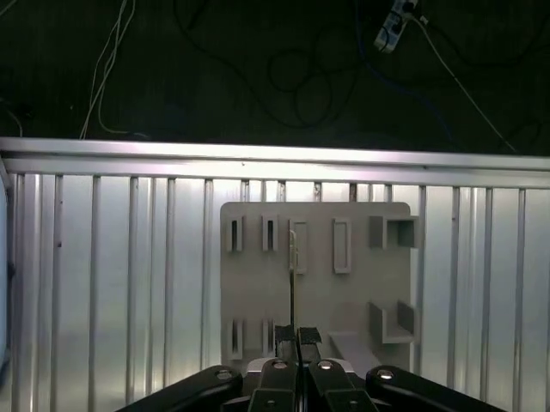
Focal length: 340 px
Looking at this photo, what's the depth of the grey holder plate at (x=343, y=300)? A rough figure will do. -> The photo places the grey holder plate at (x=343, y=300) at a depth of 37 cm.
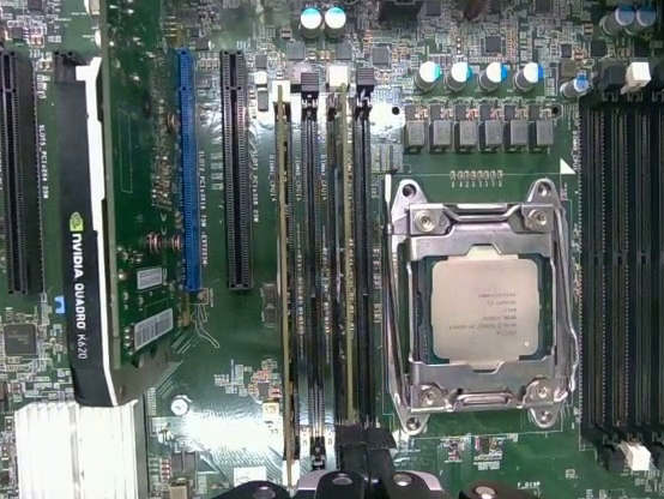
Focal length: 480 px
Looking at this photo, what's the depth of the black socket rails at (x=309, y=271)? A rough figure will do. -> The photo places the black socket rails at (x=309, y=271) at a depth of 19 cm.
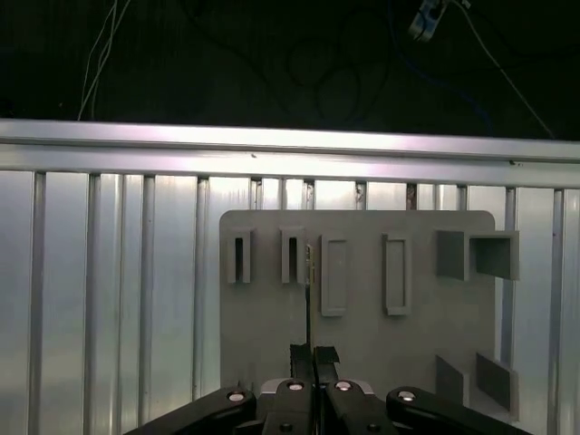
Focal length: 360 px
Looking at this photo, what's the depth of the grey holder at (x=362, y=363)? A rough figure will do. -> The photo places the grey holder at (x=362, y=363) at a depth of 27 cm.
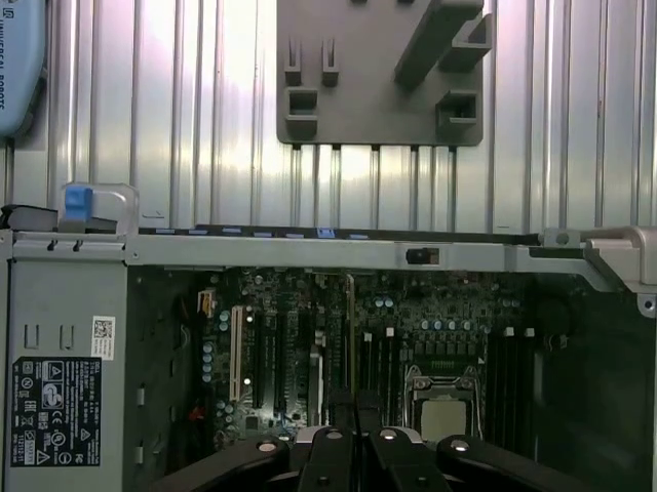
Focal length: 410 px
Looking at this photo, what's the depth of the silver-topped processor at (x=445, y=416)? A rough figure will do. -> The photo places the silver-topped processor at (x=445, y=416) at a depth of 39 cm.
